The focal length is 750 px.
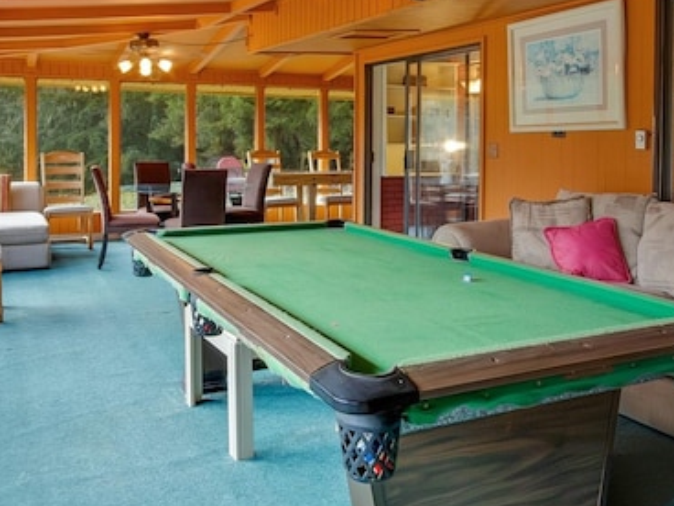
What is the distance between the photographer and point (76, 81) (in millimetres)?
9709

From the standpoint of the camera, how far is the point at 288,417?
11.2 ft

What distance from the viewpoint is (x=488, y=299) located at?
2.37m

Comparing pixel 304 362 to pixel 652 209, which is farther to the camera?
pixel 652 209

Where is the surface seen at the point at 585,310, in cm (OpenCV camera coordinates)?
(74, 17, 222)

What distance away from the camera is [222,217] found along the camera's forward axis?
693 centimetres

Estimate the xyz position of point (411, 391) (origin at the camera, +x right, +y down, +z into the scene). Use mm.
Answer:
(147, 271, 1494)

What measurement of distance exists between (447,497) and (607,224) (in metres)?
2.51

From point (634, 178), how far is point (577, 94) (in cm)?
71

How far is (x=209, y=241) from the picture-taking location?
3.84 meters

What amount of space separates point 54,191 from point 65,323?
469 cm

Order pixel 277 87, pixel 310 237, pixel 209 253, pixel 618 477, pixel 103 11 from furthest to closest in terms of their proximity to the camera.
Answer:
pixel 277 87 > pixel 103 11 > pixel 310 237 > pixel 209 253 > pixel 618 477

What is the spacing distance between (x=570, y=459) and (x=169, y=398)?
210 centimetres

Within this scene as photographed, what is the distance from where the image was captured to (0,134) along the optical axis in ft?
31.0

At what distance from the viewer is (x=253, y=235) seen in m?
4.04

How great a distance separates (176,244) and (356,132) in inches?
172

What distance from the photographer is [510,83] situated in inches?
214

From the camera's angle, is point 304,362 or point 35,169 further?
point 35,169

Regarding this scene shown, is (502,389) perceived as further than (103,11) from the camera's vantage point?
No

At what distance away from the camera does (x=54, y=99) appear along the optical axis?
969 cm

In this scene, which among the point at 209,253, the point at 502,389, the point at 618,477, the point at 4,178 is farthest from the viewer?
the point at 4,178

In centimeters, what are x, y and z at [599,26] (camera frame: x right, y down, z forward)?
(167, -144, 461)

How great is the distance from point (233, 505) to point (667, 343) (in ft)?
5.04
